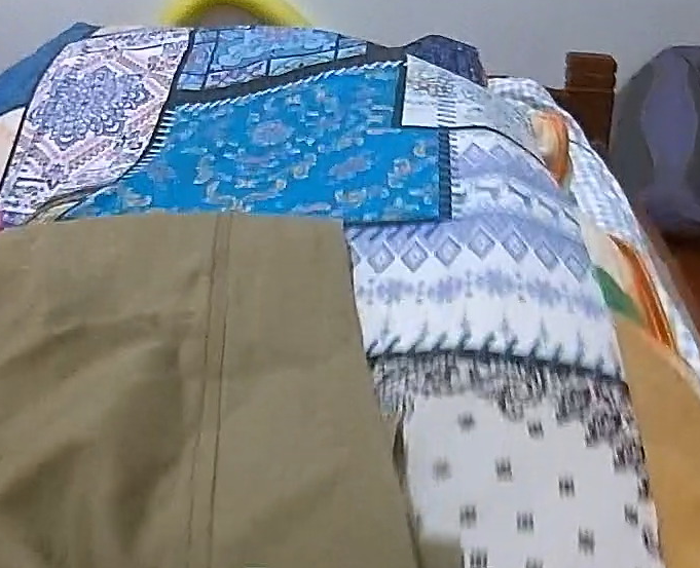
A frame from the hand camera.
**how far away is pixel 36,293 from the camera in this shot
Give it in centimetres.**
About 24.4 cm from the camera.

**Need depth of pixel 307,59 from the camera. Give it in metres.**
Looks like 0.606 m.

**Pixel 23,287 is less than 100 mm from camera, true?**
No.

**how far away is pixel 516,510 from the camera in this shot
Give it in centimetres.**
It's 20.6 cm away.

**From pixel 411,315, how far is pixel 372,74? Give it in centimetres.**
It's about 32.4 cm.

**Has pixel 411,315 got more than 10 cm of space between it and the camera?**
Yes.

